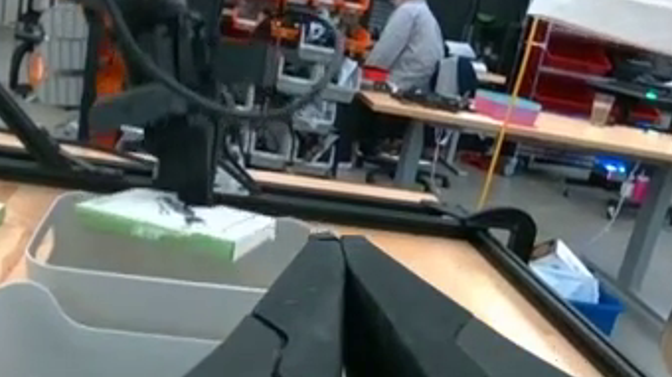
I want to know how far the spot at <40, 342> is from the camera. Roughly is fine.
about 0.35 m

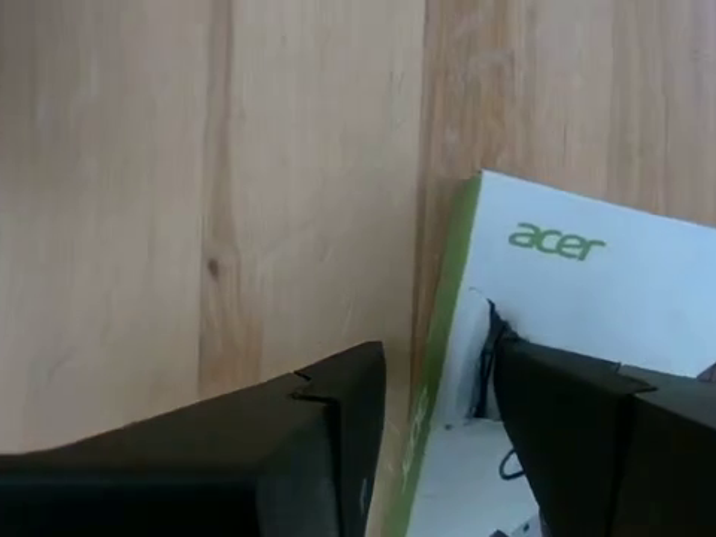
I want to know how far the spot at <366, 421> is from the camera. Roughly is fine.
about 0.08 m

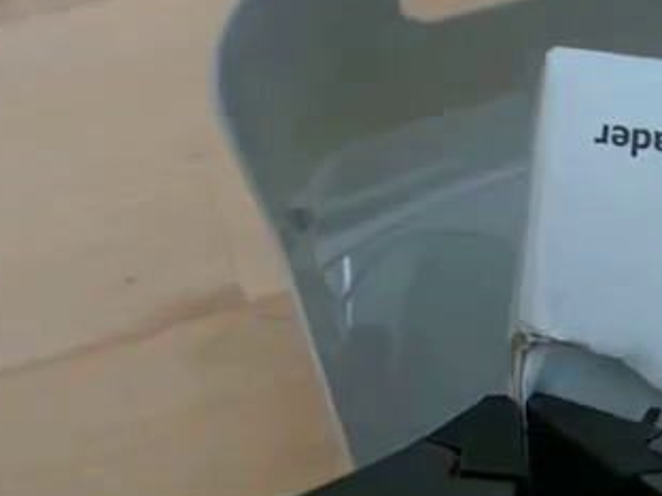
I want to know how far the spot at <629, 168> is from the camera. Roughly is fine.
about 0.10 m

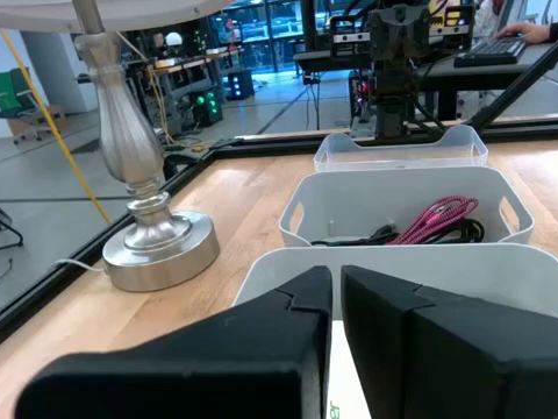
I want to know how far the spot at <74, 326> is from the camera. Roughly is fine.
about 0.37 m

